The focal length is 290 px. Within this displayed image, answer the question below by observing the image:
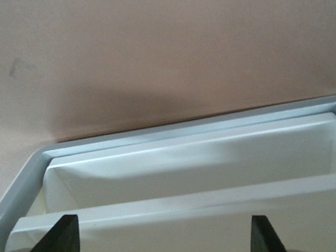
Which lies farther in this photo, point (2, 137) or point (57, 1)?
point (2, 137)

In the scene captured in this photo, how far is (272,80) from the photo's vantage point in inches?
9.15

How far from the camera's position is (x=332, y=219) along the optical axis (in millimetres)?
190

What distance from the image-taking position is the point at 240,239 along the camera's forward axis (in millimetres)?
204

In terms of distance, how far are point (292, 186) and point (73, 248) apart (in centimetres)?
13.2

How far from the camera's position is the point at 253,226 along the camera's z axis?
0.144 meters

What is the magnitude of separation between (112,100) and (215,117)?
90 millimetres

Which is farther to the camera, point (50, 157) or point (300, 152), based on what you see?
point (50, 157)

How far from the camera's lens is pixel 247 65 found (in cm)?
22.7

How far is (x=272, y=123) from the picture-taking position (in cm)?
23.7

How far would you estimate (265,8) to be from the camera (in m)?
0.201

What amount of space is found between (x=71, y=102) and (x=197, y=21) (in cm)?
12.9

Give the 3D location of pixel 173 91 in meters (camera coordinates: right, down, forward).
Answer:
(0.005, -0.029, 0.246)

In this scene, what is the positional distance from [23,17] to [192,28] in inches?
4.94

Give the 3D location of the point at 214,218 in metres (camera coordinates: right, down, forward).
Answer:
(0.031, 0.061, 0.192)

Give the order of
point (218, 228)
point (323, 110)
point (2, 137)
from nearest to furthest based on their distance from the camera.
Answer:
point (218, 228) < point (323, 110) < point (2, 137)

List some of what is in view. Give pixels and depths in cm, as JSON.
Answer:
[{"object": "white drawer", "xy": [196, 163], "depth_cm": 25.9}]

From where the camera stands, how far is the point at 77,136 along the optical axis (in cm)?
28.3
